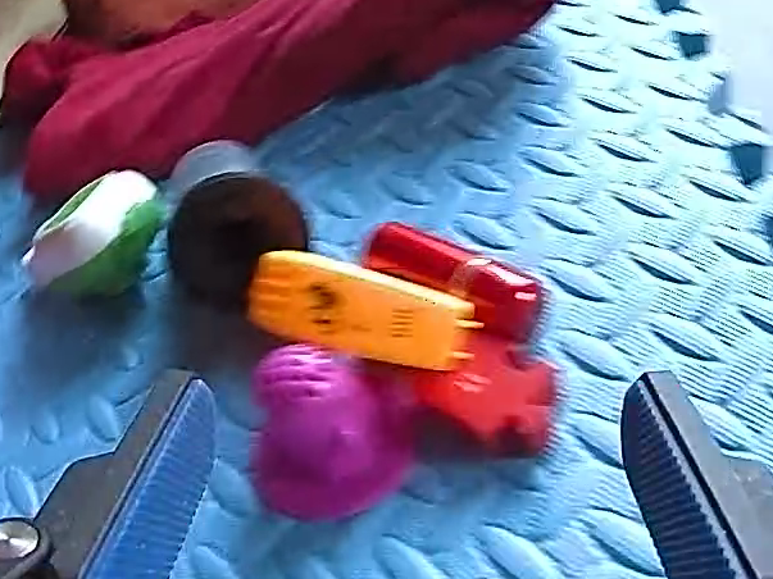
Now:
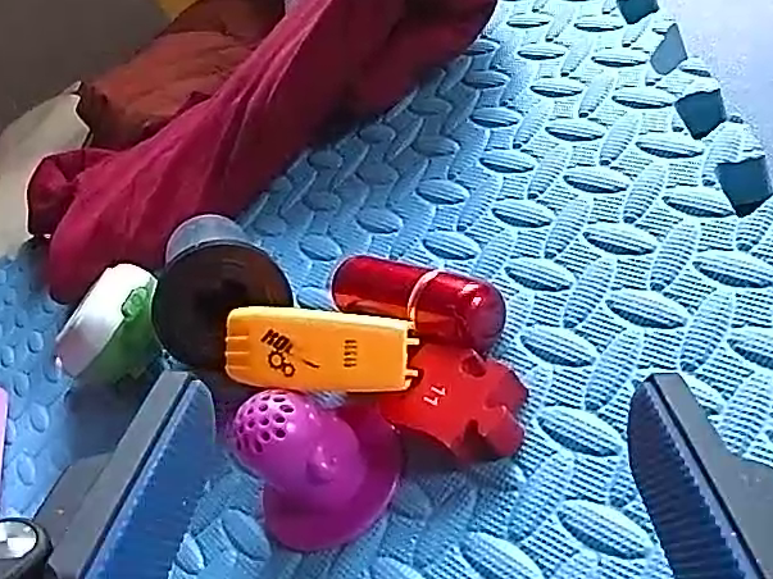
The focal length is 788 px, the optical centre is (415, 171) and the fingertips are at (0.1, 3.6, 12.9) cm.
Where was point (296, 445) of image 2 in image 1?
[324, 408]
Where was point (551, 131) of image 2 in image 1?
[600, 143]
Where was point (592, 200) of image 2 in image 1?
[638, 221]
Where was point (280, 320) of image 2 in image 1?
[328, 274]
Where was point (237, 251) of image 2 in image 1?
[265, 189]
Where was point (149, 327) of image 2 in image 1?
[145, 246]
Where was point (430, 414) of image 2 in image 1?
[466, 401]
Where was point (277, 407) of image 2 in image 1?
[313, 366]
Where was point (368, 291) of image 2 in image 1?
[406, 261]
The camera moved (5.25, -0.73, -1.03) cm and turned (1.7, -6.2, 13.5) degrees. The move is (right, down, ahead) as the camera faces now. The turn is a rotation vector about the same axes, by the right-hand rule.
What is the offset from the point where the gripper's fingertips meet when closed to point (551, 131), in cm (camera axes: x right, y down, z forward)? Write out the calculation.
In image 1: (600, 143)
Lens distortion: small
Corrected for the turn = (600, 143) rotated by (-1.7, 6.2, -13.5) degrees = (682, 112)
Parallax in x = 682 - 551 = 131 px
Pixels from centre = 682 - 415 = 267 px
Depth = (focal length * move right - pixels from centre * move ahead) / parallax = (788 * 5.25 - 267 * (-1.03)) / 131 = (4137 - (-275.01)) / 131 = 4412.01 / 131 = 33.7 cm
Right of the camera = (x - centre x) * depth / focal length = (551 - 415) * 33.7 / 788 = 5.8 cm
Down from the camera = (y - centre y) * depth / focal length = (131 - 171) * 33.7 / 788 = -1.7 cm
From the fingertips = (right, down, depth) - fingertips = (5.8, -1.7, 33.7) - (0.1, 3.6, 12.9) = (5.7, -5.3, 20.8) cm
Would the fingertips close on that exact spot? no
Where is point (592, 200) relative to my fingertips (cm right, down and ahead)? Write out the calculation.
In image 1: (638, 221)
Lens distortion: small
Corrected for the turn = (638, 221) rotated by (-1.7, 6.2, -13.5) degrees = (742, 181)
Parallax in x = 742 - 592 = 150 px
Pixels from centre = 742 - 415 = 327 px
Depth = (focal length * move right - pixels from centre * move ahead) / parallax = (788 * 5.25 - 327 * (-1.03)) / 150 = (4137 - (-336.81)) / 150 = 4473.81 / 150 = 29.8 cm
Right of the camera ~ 6.9 cm
Down from the camera ~ 1.1 cm
From the fingertips = (right, down, depth) - fingertips = (6.9, 1.1, 29.8) - (0.1, 3.6, 12.9) = (6.8, -2.5, 16.9) cm
Would the fingertips close on that exact spot? no
